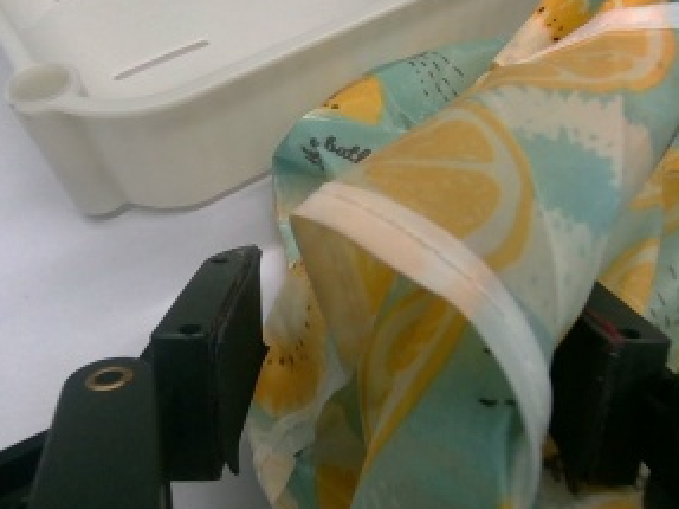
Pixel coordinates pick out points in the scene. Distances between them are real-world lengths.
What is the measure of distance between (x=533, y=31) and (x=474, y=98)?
46mm

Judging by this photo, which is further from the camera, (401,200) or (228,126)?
(228,126)

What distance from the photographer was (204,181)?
13.4cm

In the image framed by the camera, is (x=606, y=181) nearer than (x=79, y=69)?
Yes

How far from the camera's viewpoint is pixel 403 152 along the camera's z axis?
2.68 inches

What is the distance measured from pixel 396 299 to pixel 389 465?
0.019m

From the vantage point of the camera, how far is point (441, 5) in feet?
0.462

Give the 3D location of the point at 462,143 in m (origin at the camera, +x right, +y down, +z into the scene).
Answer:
(0.017, -0.015, 0.069)

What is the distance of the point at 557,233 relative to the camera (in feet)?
0.213

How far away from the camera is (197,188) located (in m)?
0.135

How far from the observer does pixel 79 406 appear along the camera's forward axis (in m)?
0.057

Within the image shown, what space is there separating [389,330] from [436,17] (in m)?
0.111

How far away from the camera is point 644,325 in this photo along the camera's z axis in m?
0.066

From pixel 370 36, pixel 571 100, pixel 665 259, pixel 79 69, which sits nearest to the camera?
pixel 571 100

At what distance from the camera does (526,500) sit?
0.054 meters

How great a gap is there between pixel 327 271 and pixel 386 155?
0.059 feet

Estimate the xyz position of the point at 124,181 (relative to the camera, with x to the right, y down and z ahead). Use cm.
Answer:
(-5.4, -1.8, 12.8)

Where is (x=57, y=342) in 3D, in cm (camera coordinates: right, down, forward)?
(-6.6, 2.1, 11.9)

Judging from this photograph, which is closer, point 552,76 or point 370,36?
point 552,76

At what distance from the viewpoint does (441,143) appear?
69mm

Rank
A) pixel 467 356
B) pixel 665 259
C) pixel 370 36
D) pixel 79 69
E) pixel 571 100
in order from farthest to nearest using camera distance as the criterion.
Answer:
pixel 79 69, pixel 370 36, pixel 665 259, pixel 571 100, pixel 467 356

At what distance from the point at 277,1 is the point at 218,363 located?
17.6 cm

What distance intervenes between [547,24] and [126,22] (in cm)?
15.4
